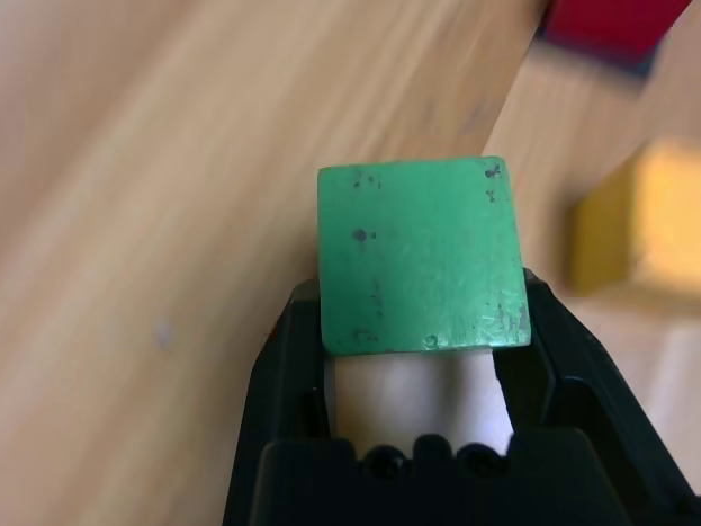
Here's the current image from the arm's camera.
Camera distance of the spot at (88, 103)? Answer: I'd say 17.9 cm.
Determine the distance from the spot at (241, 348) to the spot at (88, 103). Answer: Close to 12.1 cm.
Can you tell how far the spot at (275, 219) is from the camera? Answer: Its depth is about 16.2 cm.
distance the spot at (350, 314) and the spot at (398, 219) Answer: Just about 2.1 cm.
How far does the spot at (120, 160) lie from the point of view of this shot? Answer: Estimated at 17.1 cm.
